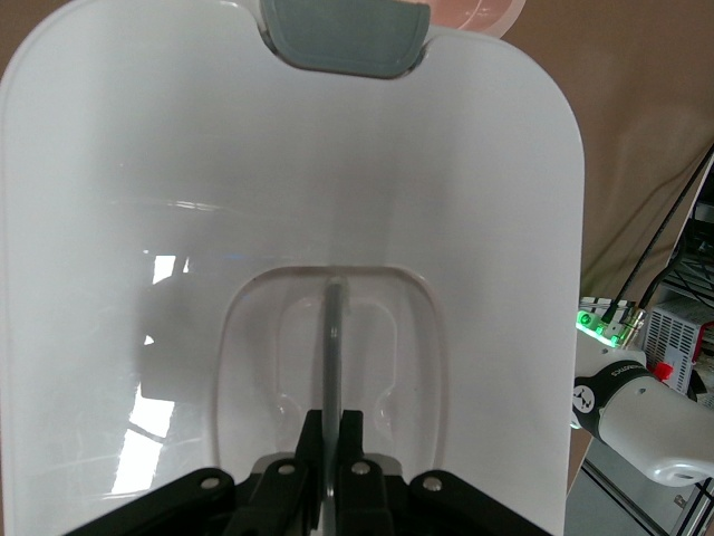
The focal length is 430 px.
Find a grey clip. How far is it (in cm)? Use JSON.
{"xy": [344, 34], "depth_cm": 16.7}
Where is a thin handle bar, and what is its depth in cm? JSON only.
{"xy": [333, 370], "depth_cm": 16.2}
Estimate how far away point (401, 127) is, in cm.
18.1
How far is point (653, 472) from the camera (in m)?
0.511
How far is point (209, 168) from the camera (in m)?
0.170
